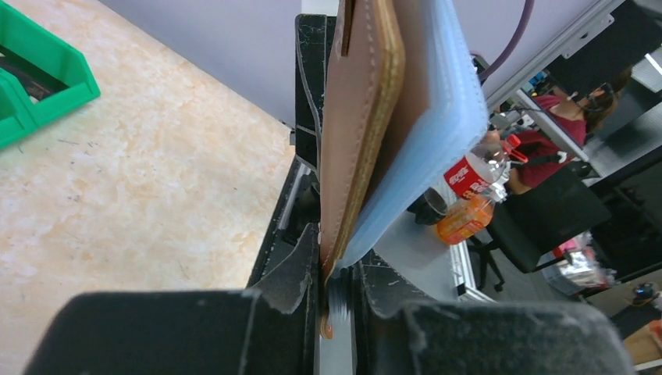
1. Give the depth of the spot at pixel (172, 154) relative to the camera. (in centimeters) No need to be exact.
Somewhere near 60 centimeters.
2. Taking 400 centimeters as the threshold, is the spot at pixel (519, 261) beyond it from the camera? Answer yes or no.
no
3. What's the difference between how far the spot at pixel (601, 162) is and how far the spot at pixel (195, 189) is from the camera in centimeters? No need to be exact.
That's about 361 centimeters.
